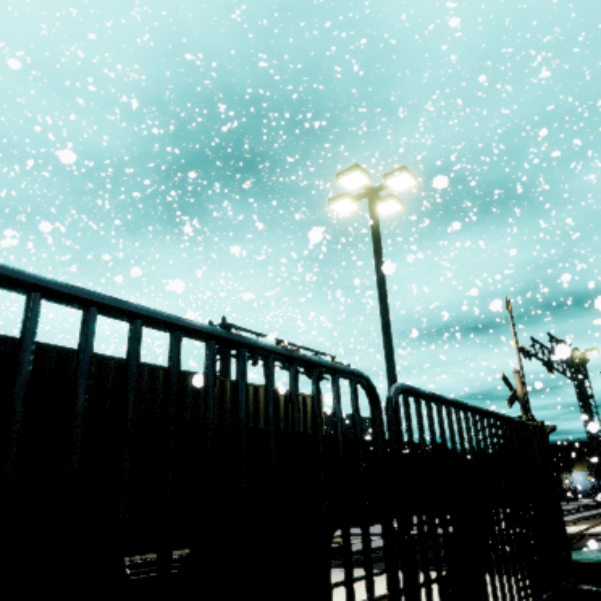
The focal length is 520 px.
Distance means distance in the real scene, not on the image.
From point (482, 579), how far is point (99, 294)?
177 centimetres

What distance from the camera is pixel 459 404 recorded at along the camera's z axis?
2145mm

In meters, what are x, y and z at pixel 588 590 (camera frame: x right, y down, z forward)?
(1.56, 1.57, 2.83)

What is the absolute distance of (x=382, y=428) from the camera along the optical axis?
1584 millimetres

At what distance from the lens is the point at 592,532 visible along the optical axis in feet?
83.8

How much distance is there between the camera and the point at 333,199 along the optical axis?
14325 millimetres

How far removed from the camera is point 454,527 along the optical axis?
1852 mm

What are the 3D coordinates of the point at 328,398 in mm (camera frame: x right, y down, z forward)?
(315, 1099, 5839)

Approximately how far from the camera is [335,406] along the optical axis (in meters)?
1.44

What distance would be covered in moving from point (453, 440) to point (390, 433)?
1.65ft

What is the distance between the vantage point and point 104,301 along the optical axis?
36.3 inches

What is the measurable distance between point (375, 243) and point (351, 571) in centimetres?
1239

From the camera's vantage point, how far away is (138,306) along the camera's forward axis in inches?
38.6

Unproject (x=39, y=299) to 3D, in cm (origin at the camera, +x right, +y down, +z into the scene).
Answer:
(-42, 0, 83)

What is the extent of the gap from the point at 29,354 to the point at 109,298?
0.17m

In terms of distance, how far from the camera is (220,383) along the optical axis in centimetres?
888
